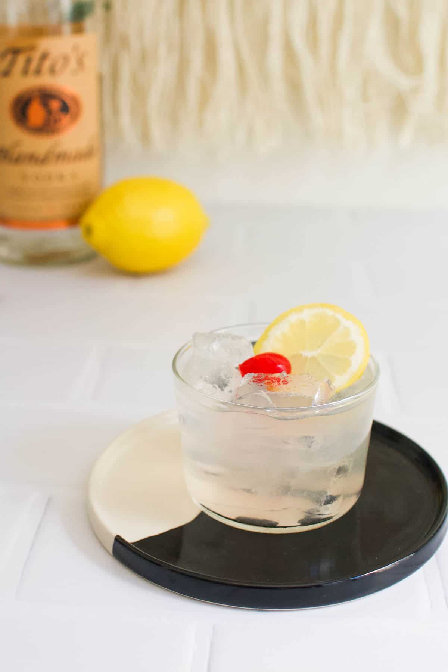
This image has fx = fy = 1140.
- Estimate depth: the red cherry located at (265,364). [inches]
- I'd say 18.7 inches.
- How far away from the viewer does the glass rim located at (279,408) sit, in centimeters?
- Its depth is about 44.5 centimeters.
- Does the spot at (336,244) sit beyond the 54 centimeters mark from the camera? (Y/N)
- Y
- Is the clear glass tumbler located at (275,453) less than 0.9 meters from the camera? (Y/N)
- Y
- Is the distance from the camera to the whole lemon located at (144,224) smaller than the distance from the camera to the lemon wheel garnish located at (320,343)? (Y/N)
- N
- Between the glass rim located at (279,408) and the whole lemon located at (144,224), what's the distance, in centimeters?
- Estimated: 35.2 centimeters.
